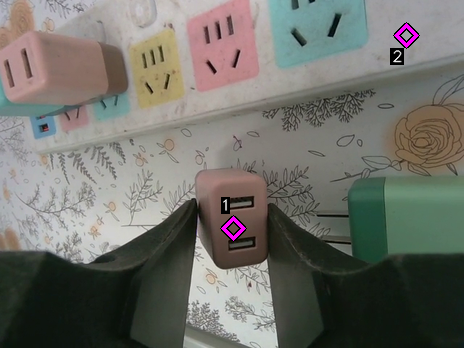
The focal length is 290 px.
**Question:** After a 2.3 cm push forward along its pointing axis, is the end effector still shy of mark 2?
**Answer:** no

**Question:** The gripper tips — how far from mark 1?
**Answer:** approx. 2.7 cm

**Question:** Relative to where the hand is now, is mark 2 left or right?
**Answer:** right

